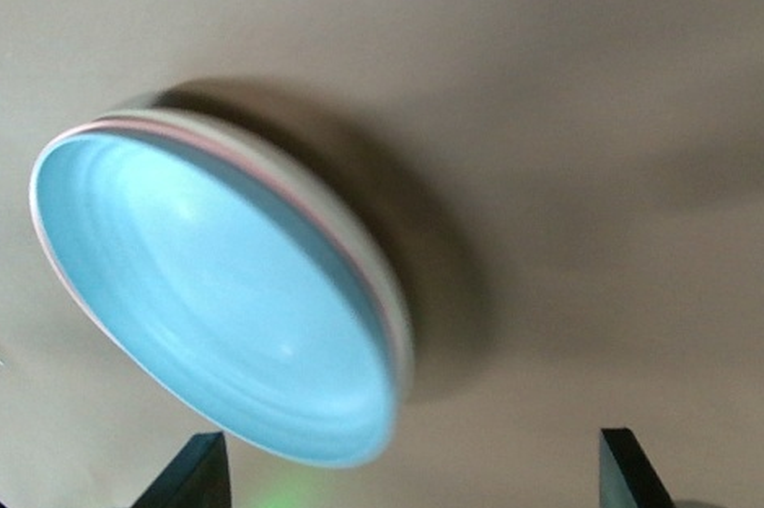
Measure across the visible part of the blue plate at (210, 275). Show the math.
Physical span ~ 18.6 cm
Edges: (51, 144), (392, 428)
Span in the image = sqrt((392 - 51)**2 + (428 - 144)**2) = 444 px
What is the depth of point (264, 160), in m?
0.238
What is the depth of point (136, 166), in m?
0.284
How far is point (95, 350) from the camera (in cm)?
49.3
